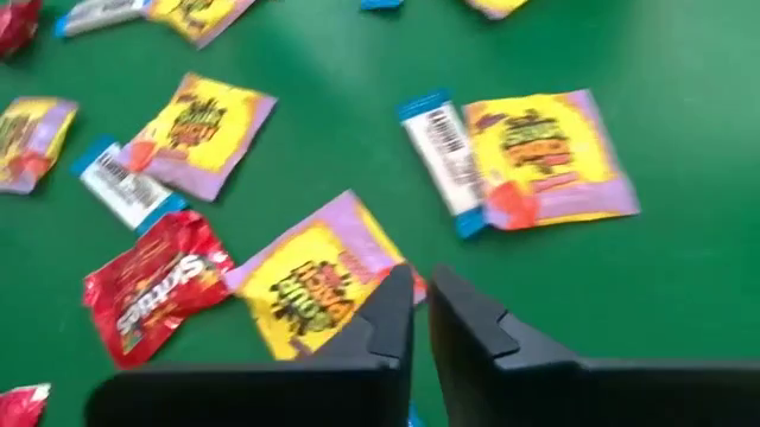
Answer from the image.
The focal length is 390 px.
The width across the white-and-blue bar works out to 1.0 inches.
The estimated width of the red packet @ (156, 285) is 3.2 inches.
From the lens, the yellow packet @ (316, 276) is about 7.8 inches away.
